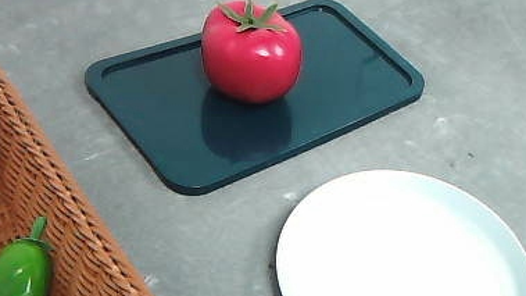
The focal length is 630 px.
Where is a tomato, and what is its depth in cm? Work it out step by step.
Location: (253, 52)
Opposite edges: (252, 2), (252, 103)
Size in pixels = 103 - 2 = 101 px
Real size ≈ 8.1 cm
Distance from the camera = focal length * real size / size in pixels = 630 * 8.1 / 101 = 50.5 cm
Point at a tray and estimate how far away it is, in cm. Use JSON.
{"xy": [344, 81], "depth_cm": 58.5}
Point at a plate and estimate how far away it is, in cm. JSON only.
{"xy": [405, 278], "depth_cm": 45.5}
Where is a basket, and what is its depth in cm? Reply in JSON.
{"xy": [81, 281], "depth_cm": 36.6}
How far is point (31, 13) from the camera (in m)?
0.569
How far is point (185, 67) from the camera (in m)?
0.556
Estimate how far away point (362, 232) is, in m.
0.474
